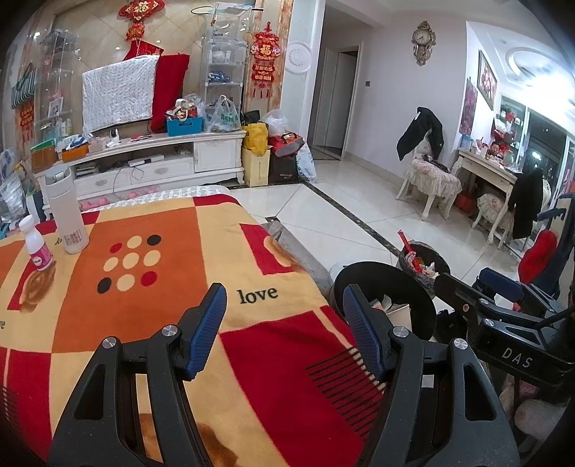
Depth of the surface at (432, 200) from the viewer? 165 cm
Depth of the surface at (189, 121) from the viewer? 141 cm
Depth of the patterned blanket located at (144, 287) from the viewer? 26 cm
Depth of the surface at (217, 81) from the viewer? 142 cm
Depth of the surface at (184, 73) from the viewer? 141 cm
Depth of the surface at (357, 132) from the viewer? 300 cm
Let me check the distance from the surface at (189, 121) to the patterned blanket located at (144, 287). 157 cm
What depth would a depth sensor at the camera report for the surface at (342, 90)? 340 cm
